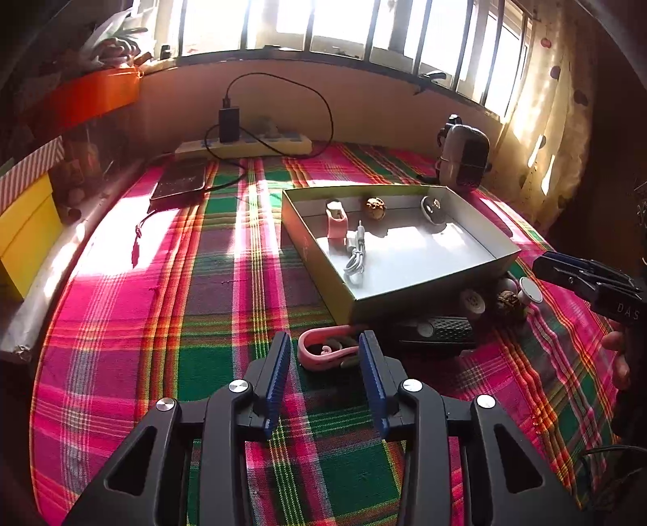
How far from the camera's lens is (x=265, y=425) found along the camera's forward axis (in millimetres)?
65

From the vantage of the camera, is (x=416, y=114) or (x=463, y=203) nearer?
(x=463, y=203)

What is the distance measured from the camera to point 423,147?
598mm

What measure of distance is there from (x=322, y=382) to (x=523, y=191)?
927 millimetres

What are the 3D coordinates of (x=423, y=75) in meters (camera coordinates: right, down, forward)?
(0.259, -0.516, 0.451)

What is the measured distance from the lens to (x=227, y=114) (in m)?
0.352

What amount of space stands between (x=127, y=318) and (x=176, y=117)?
0.479m

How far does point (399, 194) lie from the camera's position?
0.964 ft

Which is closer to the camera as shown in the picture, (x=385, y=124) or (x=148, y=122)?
(x=148, y=122)

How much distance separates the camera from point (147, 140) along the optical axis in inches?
15.51

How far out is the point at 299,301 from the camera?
0.183m

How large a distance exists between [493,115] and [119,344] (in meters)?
1.002

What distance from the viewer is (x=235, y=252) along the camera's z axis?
212 mm

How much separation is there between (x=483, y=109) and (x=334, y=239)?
74.8 cm

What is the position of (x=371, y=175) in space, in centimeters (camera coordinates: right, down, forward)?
(8.0, -16.8, 39.5)

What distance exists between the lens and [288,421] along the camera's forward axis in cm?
12.0

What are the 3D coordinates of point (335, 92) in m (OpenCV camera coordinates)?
(0.027, -0.413, 0.455)

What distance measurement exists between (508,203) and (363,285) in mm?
818

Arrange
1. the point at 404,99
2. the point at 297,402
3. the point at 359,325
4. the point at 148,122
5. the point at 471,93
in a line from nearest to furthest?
the point at 297,402 → the point at 359,325 → the point at 148,122 → the point at 404,99 → the point at 471,93

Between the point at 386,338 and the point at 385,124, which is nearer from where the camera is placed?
the point at 386,338

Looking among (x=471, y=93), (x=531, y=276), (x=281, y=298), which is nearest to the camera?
(x=281, y=298)

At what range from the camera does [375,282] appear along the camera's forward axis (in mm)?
206

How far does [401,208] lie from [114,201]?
1.369ft
